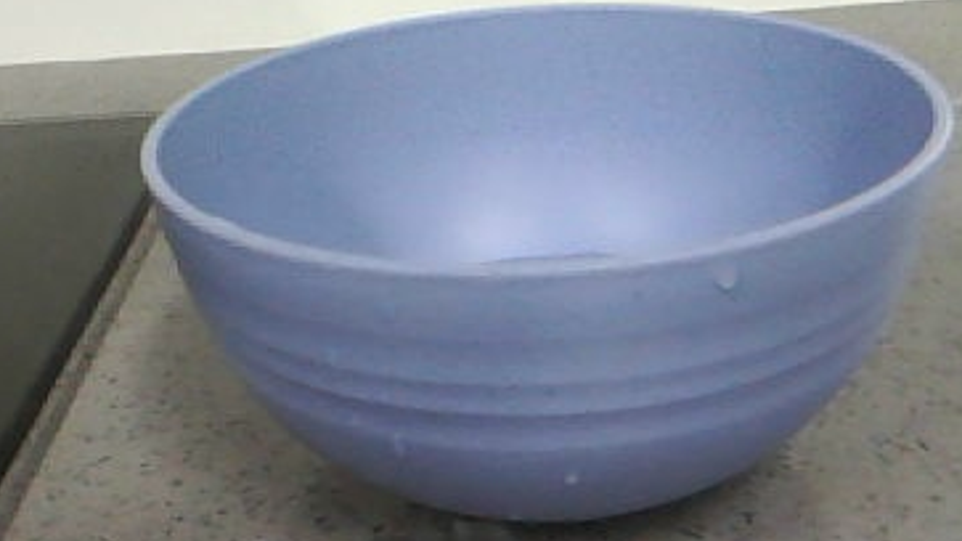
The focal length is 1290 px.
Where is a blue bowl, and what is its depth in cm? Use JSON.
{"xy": [539, 168], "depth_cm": 33.2}
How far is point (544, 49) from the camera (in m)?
0.32
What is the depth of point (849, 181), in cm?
26.6
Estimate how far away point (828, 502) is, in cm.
25.3
